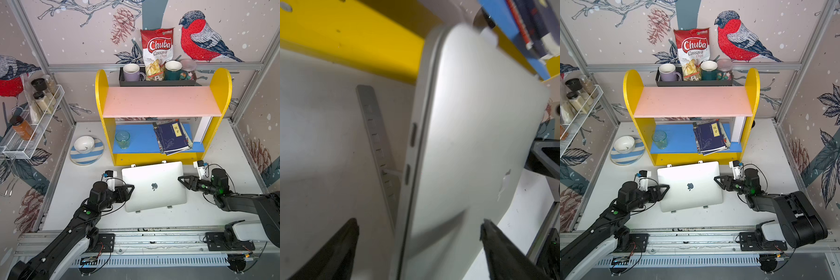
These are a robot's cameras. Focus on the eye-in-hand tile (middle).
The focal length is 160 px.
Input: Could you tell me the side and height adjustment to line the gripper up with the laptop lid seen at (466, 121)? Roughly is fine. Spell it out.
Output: Two centimetres to the right, six centimetres up.
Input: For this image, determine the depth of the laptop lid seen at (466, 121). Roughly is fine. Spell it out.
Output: Seven centimetres.
